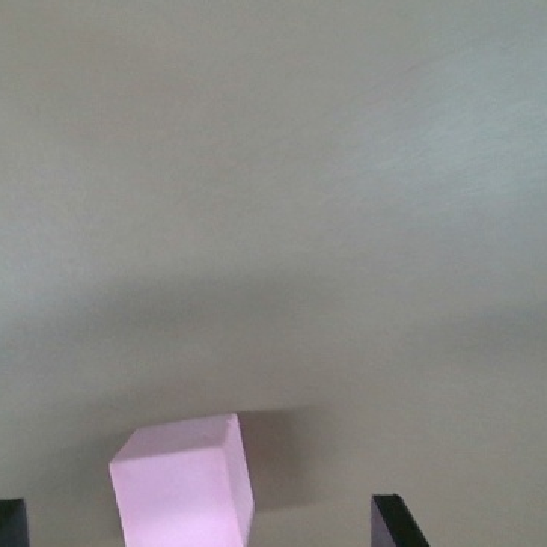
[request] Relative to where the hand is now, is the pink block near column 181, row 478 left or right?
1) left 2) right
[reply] 1
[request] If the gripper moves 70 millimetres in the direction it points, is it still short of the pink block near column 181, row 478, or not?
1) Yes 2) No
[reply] 1
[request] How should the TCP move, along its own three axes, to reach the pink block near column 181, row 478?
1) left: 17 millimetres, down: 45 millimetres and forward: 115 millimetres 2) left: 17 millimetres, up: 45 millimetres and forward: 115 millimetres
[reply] 1
